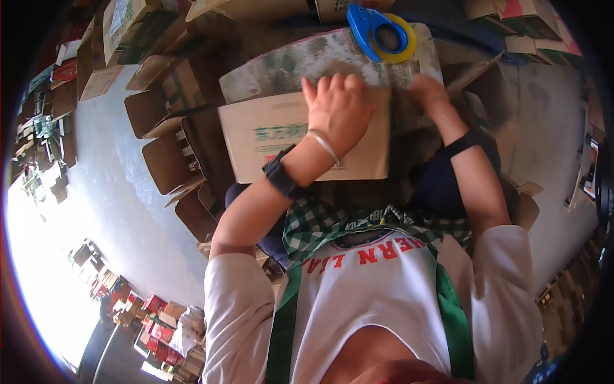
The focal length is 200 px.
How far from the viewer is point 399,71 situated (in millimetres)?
396

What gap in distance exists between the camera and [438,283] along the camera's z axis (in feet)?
0.506

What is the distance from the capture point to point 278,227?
1.363 ft

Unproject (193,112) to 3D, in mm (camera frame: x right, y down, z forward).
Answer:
(-340, -221, 464)

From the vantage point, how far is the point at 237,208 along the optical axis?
0.264 meters

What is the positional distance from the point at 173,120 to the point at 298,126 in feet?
1.058

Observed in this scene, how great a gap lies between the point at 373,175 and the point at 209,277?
1.058ft

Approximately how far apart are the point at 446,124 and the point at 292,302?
340 mm

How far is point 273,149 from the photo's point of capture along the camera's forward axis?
35.3cm

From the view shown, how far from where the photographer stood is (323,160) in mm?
240

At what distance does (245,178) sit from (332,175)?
0.586 feet

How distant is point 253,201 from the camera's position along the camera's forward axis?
0.252m

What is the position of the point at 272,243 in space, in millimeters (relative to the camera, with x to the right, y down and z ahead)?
(-86, 123, 426)

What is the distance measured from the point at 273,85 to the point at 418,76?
1.137 ft

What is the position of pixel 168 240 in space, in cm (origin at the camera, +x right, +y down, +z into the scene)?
(-118.2, 42.9, 127.9)

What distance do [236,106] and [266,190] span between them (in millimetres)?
175

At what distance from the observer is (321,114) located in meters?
0.249

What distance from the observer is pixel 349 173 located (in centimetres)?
35.6
